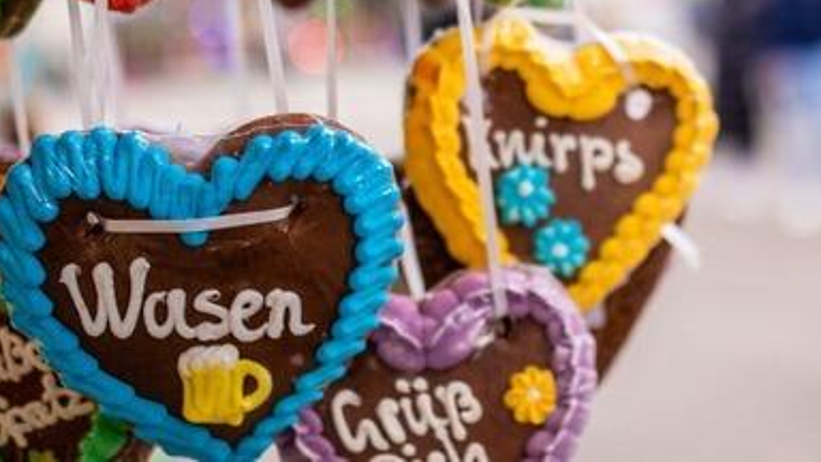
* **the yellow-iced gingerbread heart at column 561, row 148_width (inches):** 5.2
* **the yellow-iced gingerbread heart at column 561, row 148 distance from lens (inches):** 40.0
